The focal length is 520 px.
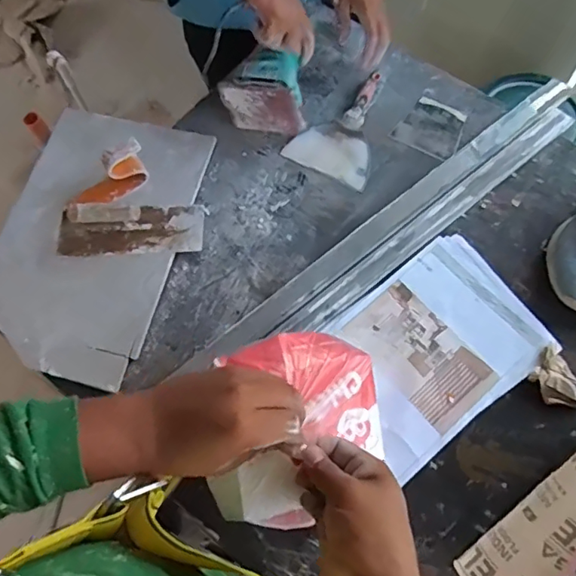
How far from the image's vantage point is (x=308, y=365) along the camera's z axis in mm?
494

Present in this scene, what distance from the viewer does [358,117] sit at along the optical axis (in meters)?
0.829

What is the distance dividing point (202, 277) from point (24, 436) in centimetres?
42.3

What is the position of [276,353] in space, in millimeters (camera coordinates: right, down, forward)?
(-11, 62, 489)

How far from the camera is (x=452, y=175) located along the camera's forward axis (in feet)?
2.594

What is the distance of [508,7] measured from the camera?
1.504 m

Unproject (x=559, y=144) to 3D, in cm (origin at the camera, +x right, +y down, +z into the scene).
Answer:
(42.2, -22.4, 81.5)

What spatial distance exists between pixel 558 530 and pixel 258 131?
0.688m

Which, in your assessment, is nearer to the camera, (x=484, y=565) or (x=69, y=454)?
(x=69, y=454)

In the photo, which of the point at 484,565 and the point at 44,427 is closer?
the point at 44,427

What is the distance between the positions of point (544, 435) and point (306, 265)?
15.08 inches

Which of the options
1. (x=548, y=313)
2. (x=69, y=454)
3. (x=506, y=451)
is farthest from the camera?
(x=548, y=313)

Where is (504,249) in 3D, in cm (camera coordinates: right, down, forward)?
(31.5, -5.5, 76.0)

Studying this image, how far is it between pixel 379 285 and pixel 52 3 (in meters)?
1.899

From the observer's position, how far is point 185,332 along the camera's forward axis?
0.736 meters

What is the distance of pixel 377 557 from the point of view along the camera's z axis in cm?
36.3

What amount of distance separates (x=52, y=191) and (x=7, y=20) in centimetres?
149.4

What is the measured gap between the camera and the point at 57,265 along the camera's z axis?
0.771 meters

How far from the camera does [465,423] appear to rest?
0.668 metres

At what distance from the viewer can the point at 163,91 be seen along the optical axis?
1.707m

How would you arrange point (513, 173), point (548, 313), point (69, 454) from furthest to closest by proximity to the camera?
1. point (513, 173)
2. point (548, 313)
3. point (69, 454)

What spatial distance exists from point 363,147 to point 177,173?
29.5cm

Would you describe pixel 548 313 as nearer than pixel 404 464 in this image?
No
